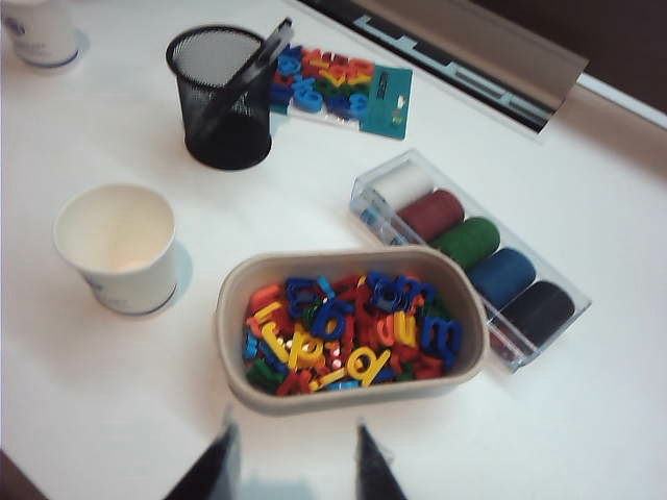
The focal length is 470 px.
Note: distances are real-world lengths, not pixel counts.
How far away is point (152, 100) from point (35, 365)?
290mm

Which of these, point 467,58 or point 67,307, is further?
point 467,58

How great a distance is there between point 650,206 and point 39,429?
592 millimetres

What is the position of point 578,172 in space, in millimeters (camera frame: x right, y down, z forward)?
(267, -85, 531)

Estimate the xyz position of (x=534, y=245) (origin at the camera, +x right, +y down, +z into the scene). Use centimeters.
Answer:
(18.8, -0.3, 45.9)

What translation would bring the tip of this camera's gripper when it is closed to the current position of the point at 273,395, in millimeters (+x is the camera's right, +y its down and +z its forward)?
(-35, 62, 224)

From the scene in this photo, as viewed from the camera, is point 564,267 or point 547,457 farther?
point 564,267

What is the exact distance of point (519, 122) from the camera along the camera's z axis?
0.569m

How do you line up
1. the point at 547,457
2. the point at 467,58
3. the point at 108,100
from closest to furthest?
1. the point at 547,457
2. the point at 108,100
3. the point at 467,58

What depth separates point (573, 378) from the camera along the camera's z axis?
0.382m

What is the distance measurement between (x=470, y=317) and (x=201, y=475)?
0.299 metres

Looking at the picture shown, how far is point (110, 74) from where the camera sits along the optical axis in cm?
51.0

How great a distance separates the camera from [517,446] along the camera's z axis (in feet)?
1.126

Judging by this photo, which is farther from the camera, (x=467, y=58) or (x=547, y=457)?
(x=467, y=58)

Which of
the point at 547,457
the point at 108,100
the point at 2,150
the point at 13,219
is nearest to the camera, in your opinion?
the point at 547,457

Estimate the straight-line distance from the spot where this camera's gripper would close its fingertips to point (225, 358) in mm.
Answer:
213

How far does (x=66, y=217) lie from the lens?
303 millimetres

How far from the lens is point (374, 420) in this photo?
1.113ft

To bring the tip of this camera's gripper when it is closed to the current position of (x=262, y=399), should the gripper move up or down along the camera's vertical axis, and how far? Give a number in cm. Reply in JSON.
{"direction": "down", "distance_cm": 5.4}

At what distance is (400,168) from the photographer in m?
0.437

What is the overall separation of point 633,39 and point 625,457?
464 mm

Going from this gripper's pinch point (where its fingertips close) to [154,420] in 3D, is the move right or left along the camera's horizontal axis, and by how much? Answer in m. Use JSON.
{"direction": "left", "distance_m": 0.114}

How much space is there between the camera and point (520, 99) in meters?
0.596

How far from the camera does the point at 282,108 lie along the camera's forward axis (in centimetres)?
51.8

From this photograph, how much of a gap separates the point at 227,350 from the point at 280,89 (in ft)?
1.058

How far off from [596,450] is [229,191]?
0.367 meters

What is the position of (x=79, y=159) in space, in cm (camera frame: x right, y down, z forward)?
(-23.8, -8.1, 43.7)
